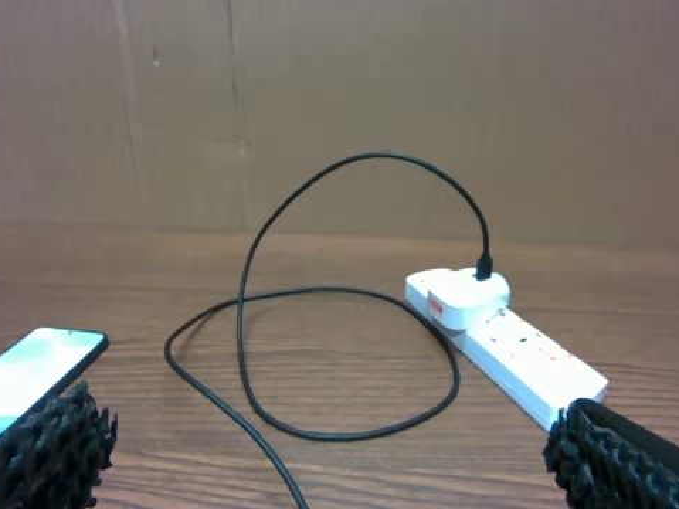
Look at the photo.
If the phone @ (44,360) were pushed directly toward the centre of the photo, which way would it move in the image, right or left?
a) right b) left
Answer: a
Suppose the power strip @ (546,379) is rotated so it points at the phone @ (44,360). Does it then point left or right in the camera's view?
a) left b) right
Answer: a
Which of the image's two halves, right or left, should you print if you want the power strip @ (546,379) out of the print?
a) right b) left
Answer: b
